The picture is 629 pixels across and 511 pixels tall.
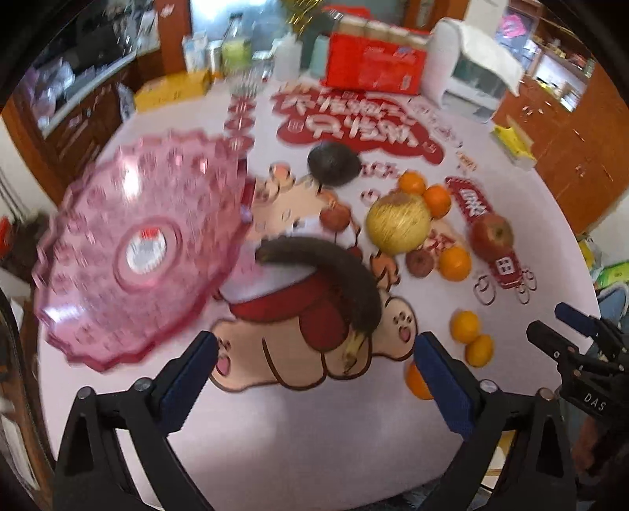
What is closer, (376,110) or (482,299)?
(482,299)

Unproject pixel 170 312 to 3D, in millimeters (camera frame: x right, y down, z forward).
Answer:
(-106, 34, 156)

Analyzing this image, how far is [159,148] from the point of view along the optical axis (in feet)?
0.762

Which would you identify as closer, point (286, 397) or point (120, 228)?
point (286, 397)

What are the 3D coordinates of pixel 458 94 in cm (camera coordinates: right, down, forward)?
(39.3, -46.3, 43.8)

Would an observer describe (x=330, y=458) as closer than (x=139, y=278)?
Yes

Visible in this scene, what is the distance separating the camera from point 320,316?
219 mm

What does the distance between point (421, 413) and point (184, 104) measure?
0.665 metres

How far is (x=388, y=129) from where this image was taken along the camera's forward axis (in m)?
0.391

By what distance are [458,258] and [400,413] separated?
0.171 m

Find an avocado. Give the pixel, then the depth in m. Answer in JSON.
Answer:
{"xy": [333, 163], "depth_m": 0.258}

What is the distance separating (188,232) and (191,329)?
0.356 ft

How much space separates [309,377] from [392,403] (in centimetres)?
8.1

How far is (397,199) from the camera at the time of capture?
8.90 inches

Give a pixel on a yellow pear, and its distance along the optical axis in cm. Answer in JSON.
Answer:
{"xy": [397, 224], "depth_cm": 21.6}

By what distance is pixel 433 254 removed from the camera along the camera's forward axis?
267 mm

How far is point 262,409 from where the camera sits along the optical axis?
6.94 inches

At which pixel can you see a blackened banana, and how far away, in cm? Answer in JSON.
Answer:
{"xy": [359, 282], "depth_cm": 21.1}

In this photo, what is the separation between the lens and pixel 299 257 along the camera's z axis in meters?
0.221

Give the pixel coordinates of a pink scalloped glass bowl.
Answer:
(98, 251)

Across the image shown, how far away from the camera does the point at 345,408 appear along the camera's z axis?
184 mm
